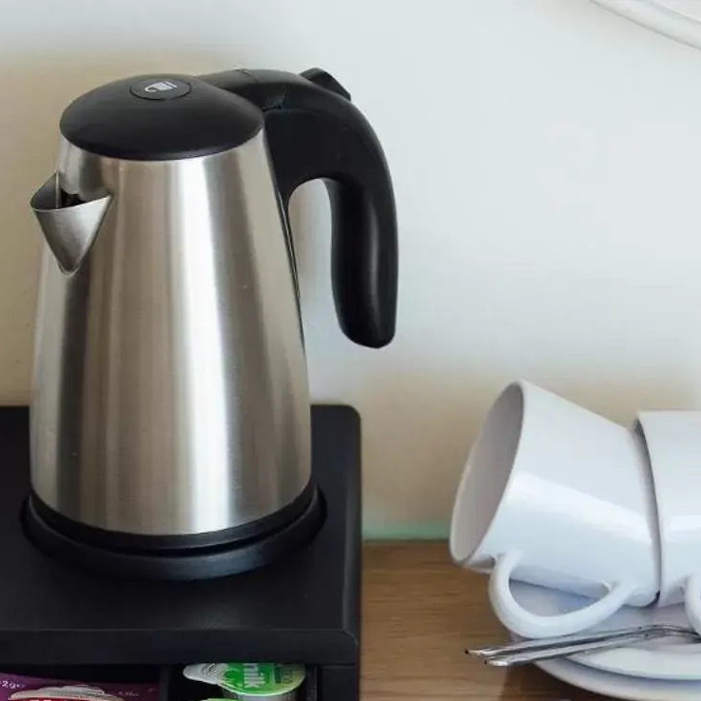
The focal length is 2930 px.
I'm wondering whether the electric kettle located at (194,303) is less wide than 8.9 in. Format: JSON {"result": true}
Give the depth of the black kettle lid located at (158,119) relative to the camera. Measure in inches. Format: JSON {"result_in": 45.9}
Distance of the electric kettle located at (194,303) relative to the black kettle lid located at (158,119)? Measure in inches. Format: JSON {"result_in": 2.9}
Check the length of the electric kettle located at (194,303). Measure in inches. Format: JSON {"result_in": 8.0}
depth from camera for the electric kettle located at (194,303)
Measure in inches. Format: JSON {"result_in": 46.5}
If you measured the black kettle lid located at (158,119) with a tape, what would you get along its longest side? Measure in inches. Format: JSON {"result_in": 3.2}
